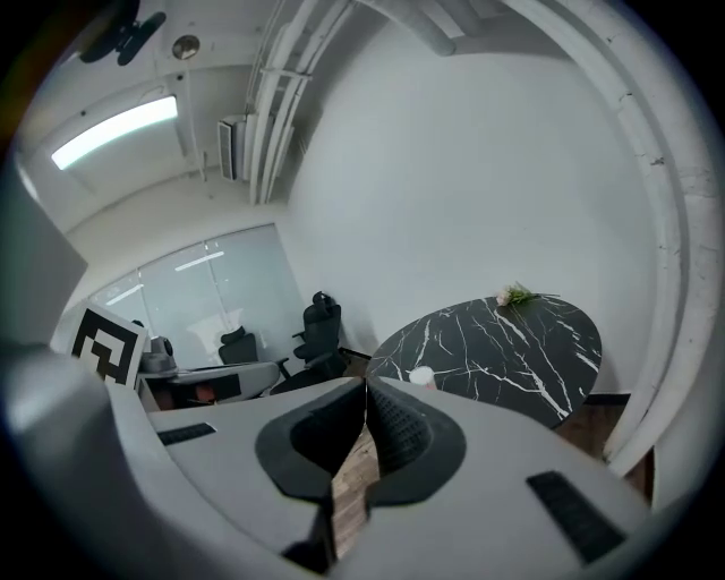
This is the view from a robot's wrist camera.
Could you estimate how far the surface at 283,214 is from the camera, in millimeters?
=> 2645mm.
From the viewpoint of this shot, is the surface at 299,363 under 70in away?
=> No.
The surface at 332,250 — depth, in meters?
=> 1.970m.
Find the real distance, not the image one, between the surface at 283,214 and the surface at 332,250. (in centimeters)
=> 149.3cm.
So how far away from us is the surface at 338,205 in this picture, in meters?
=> 1.600m.
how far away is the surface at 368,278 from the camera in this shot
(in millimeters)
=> 1618mm.
